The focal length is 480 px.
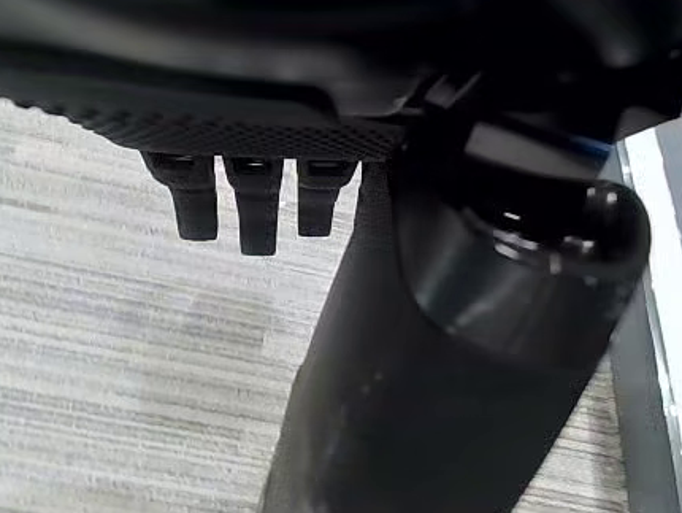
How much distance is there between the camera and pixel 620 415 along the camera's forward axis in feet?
1.891

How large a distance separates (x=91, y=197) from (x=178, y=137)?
1.858 ft

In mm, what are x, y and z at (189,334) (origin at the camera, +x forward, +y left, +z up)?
(523, 167, -86)

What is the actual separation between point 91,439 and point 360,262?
1.630 ft

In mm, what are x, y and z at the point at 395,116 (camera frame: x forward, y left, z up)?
(66, -7, 19)

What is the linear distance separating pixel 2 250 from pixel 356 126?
59.4 cm

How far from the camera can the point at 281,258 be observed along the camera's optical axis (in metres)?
0.578

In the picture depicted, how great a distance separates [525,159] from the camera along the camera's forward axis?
0.065m

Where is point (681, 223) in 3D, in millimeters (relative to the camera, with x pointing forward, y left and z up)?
(570, -384, 38)

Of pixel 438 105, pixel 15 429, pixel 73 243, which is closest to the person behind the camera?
pixel 438 105

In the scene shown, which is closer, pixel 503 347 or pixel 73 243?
pixel 503 347

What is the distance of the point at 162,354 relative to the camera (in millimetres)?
509

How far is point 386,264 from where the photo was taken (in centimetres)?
7.0

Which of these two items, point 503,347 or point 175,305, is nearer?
point 503,347

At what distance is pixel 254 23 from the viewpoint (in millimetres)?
53

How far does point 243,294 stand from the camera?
21.71 inches

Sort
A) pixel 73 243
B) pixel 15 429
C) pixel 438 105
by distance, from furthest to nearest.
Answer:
pixel 73 243, pixel 15 429, pixel 438 105

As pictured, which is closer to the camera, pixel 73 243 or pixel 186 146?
pixel 186 146

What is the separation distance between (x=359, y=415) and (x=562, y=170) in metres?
0.047

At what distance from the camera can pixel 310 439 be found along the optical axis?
0.086 m

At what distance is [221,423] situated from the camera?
0.494 meters
